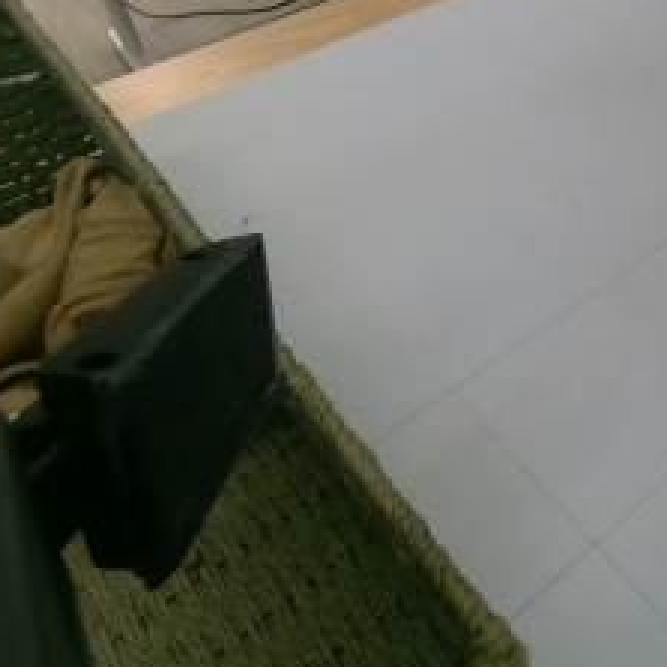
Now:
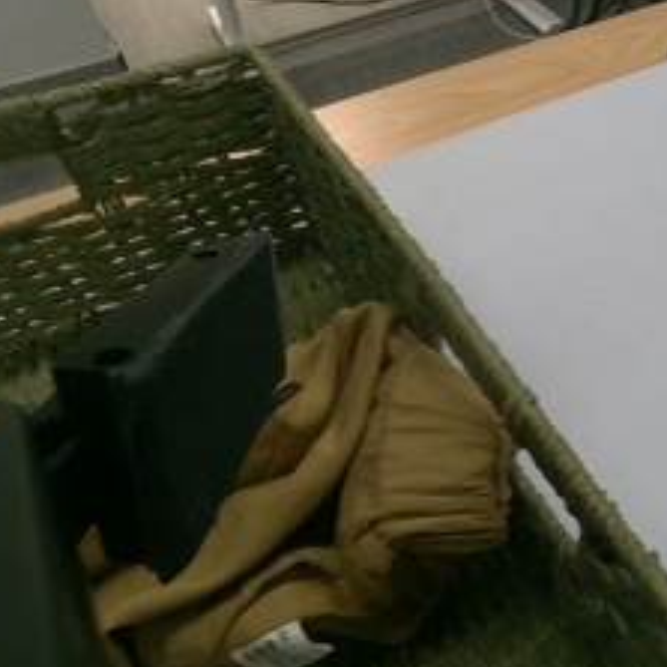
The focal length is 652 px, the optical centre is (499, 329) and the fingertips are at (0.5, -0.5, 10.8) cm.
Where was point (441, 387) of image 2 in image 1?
[125, 206]
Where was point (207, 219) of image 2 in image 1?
out of view
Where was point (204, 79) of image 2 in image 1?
out of view
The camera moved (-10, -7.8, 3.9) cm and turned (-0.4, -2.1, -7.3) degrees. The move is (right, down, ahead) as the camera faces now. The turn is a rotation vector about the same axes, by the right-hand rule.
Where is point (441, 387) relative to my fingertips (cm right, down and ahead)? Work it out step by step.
In image 1: (125, 206)
Lens distortion: small
With the camera's turn undone = (125, 206) rotated by (0.4, 2.1, 7.3) degrees = (174, 160)
Disparity in x = 174 - 441 = -267 px
Pixels from centre = 174 - 499 = -325 px
Depth = (focal length × move right - pixels from centre × move ahead) / disparity = (652 × (-10) - (-325) × 3.9) / (-267) = (-6520 - (-1267.5)) / (-267) = -5252.5 / (-267) = 19.7 cm
Right of the camera = (x - centre x) × depth / focal length = (441 - 499) × 19.7 / 652 = -1.8 cm
Down from the camera = (y - centre y) × depth / focal length = (387 - 329) × 19.7 / 652 = 1.8 cm
Offset = (right, down, depth) - fingertips = (-1.8, 1.8, 19.7) - (0.5, -0.5, 10.8) = (-2.3, 2.3, 8.9) cm
Between the fingers? no
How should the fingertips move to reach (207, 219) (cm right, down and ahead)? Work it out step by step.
In image 1: out of view, so can't triangulate
Depth by eye ≈ 30.9 cm
Right of the camera = (x - centre x) × depth / focal length = (207 - 499) × 30.9 / 652 = -13.8 cm
Down from the camera = (y - centre y) × depth / focal length = (219 - 329) × 30.9 / 652 = -5.2 cm
Offset = (right, down, depth) - fingertips = (-13.8, -5.2, 30.9) - (0.5, -0.5, 10.8) = (-14.3, -4.7, 20.1) cm
Between the fingers? no
